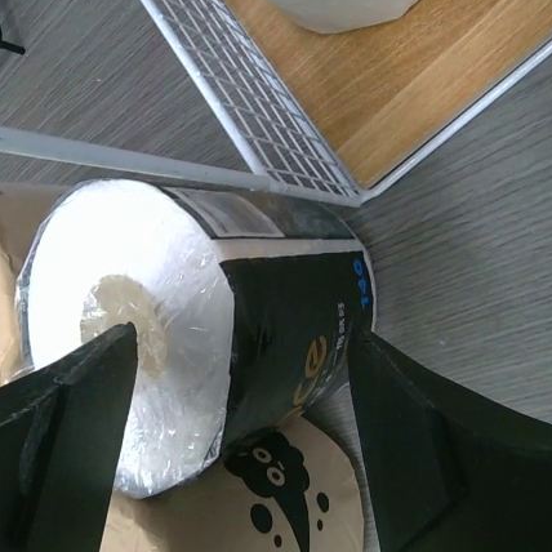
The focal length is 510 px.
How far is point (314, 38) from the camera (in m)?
0.212
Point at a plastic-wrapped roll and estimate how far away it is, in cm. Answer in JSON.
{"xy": [244, 290], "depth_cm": 13.4}
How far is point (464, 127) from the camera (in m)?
0.193
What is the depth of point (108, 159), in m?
0.101
